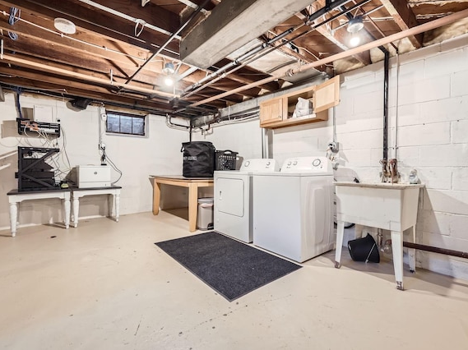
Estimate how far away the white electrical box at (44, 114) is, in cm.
346.9
